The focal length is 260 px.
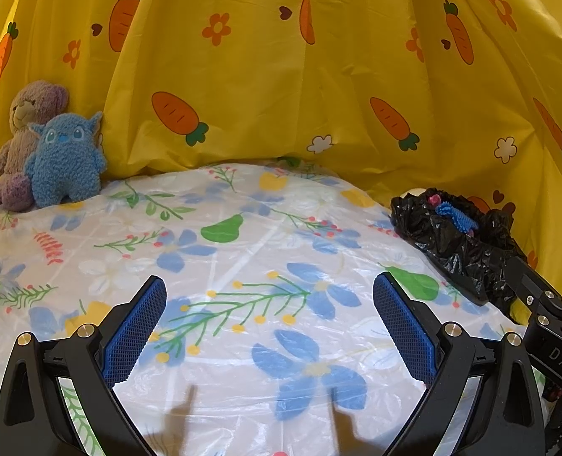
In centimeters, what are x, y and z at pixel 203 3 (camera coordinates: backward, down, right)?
(-39.4, -51.3, -17.4)

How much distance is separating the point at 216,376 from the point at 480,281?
0.354 metres

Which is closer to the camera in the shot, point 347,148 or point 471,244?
point 471,244

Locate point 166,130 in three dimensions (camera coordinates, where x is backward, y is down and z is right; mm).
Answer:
(-528, -228, -270)

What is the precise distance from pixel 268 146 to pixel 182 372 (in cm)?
50.7

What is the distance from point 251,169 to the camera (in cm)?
57.6

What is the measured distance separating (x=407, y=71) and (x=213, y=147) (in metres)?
0.502

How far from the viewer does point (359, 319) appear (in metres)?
0.252

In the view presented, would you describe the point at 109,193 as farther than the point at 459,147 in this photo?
No

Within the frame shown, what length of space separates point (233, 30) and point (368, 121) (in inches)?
16.57

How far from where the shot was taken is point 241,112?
513 millimetres

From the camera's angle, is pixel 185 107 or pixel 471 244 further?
pixel 185 107

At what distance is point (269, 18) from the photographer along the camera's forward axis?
386 millimetres

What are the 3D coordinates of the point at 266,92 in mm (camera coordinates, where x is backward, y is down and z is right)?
(-482, -283, -28)

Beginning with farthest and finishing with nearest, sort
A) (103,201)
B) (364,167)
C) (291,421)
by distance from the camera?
(364,167)
(103,201)
(291,421)

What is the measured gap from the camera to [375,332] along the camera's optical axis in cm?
23.7

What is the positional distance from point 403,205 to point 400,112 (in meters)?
0.268

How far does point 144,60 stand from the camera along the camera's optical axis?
0.386 meters

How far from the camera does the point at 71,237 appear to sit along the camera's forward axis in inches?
12.04

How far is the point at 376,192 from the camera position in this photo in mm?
736

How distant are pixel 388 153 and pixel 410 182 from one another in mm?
109

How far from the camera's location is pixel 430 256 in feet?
1.166

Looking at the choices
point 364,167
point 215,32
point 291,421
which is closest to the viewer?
point 291,421
